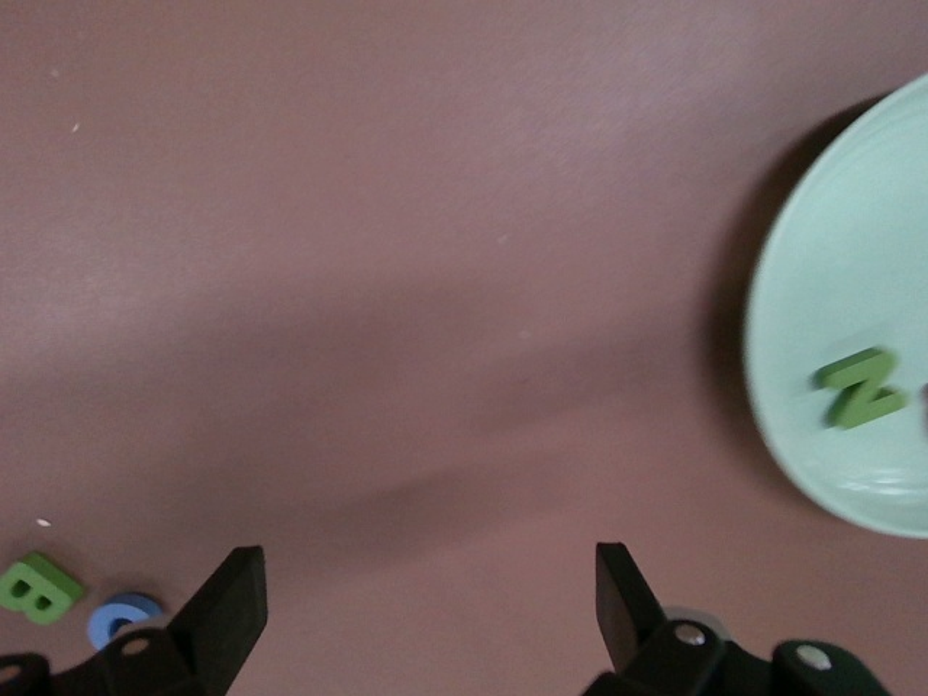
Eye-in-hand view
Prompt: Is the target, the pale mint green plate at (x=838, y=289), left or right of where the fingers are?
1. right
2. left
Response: 1

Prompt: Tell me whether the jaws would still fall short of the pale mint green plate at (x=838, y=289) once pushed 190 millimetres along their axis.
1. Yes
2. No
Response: 2

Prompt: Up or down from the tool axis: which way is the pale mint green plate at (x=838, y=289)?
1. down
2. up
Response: 2

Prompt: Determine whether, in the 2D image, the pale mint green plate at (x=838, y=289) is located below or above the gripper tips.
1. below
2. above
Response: 2

